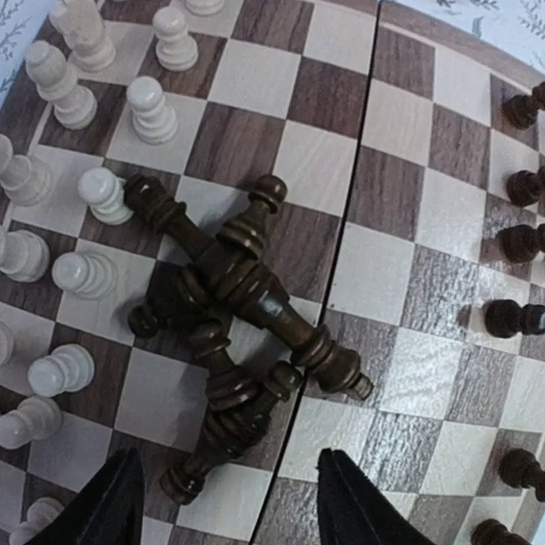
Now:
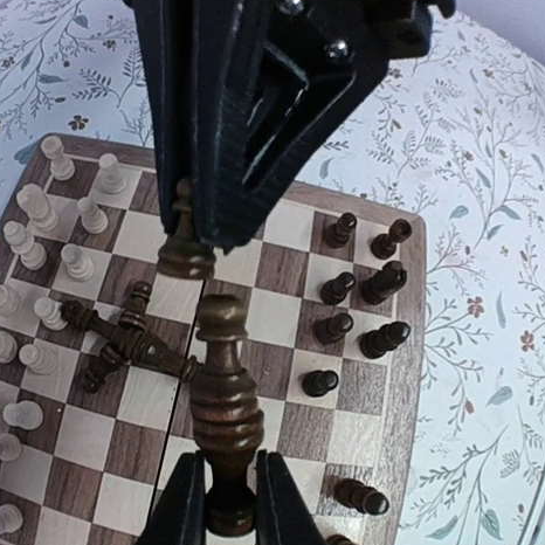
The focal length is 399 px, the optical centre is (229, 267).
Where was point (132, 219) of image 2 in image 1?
[238, 51]
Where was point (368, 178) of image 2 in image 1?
[526, 50]
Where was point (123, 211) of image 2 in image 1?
[222, 39]
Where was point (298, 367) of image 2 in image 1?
[482, 293]
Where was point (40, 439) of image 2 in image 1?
[91, 404]
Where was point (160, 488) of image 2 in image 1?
[283, 475]
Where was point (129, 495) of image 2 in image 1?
[234, 486]
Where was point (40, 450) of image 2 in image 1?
[92, 421]
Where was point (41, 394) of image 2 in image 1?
[91, 332]
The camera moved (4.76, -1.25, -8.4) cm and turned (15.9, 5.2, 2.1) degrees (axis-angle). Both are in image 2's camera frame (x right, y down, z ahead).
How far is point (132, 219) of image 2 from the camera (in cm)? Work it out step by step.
Match in image 1: (238, 51)
Lens distortion: too large to triangulate
Depth: about 24.1 cm
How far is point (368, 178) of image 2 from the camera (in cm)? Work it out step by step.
Match in image 1: (526, 50)
Lens distortion: too large to triangulate
Depth: about 30.2 cm
